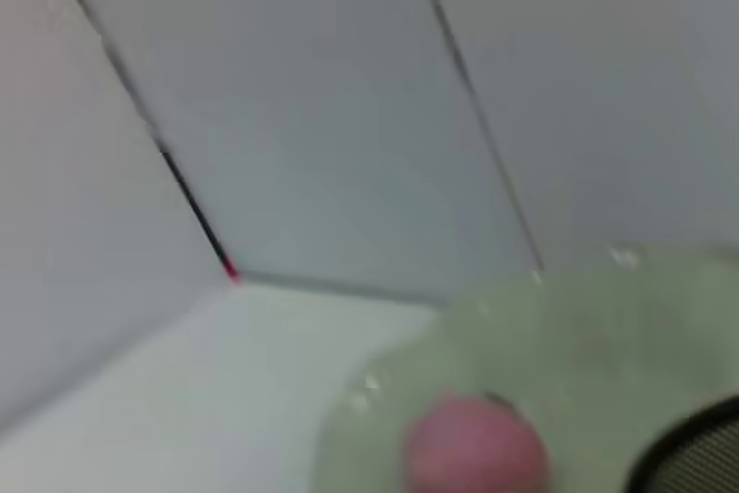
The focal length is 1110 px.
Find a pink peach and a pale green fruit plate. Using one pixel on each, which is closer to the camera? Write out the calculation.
Pink peach: pixel (478, 455), depth ~ 47.9 cm
Pale green fruit plate: pixel (613, 350), depth ~ 57.0 cm
Compare the depths: 47.9 < 57.0
Closer: pink peach
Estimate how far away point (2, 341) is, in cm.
87.7
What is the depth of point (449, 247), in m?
0.70
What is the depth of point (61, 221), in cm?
88.5
